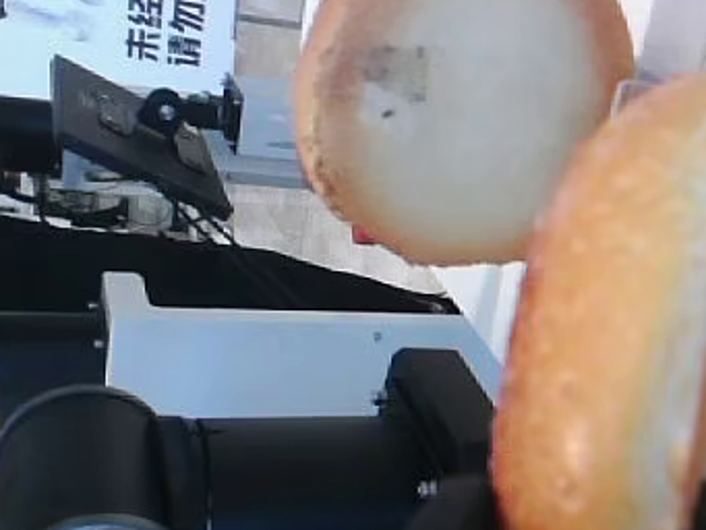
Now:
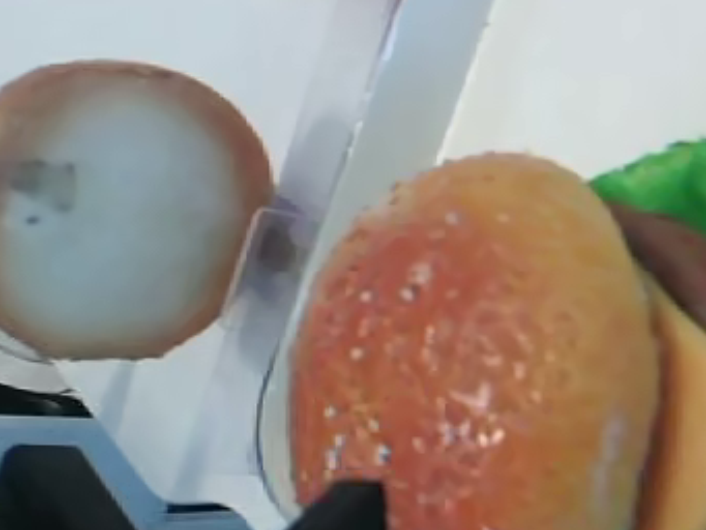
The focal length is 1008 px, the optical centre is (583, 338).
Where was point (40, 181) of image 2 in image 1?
[392, 69]
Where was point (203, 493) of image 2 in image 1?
hidden
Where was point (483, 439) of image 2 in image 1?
moved
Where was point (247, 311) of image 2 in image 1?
hidden
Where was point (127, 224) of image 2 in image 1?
[481, 112]
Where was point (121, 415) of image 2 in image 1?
[492, 321]
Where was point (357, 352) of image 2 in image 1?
moved
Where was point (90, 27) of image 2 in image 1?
out of view
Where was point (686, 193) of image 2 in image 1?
out of view
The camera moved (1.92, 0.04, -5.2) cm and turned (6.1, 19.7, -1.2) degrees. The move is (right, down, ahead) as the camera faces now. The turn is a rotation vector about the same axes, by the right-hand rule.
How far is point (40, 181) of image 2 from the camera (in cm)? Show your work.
Match in image 1: (392, 69)
Lens distortion: small
Corrected for the turn = (392, 69) rotated by (-6.1, -19.7, 1.2) degrees = (7, 146)
Parallax in y = 146 - 181 = -35 px
Pixels from centre = 146 - 338 = -192 px
Depth = (focal length × move down - pixels from centre × move ahead) / parallax = (1008 × 0.04 - (-192) × (-5.2)) / (-35) = (40.32 - 998.4) / (-35) = -958.08 / (-35) = 27.4 cm
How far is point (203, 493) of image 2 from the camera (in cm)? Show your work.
Match in image 1: hidden, so can't triangulate
Estimated depth ≈ 34.7 cm
